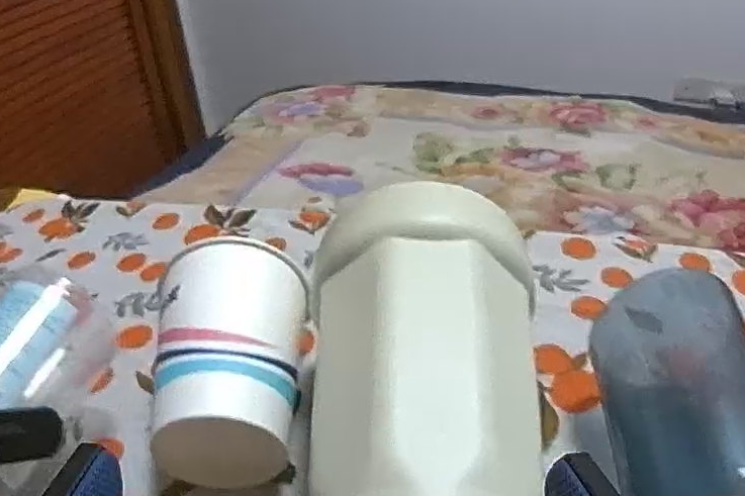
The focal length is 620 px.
> Scanning the image like a line of Arabic text, which would you come to first, the cream tumbler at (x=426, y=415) or the striped paper cup?
the cream tumbler
> If the column index for the striped paper cup were accidentally copied from the cream tumbler, would it be too large or too small, with columns numbered left to right?
too large
> Leaving out the nearer of the striped paper cup and the cream tumbler to the camera, is the striped paper cup the one left?
yes
> If each object's y is its pixel distance from the top edge of the image, which is nearer zero, the striped paper cup or the cream tumbler?
the striped paper cup
> A gripper starting at the camera moves straight at a fixed speed. Which of the cream tumbler or the striped paper cup takes more time to reach?
the striped paper cup
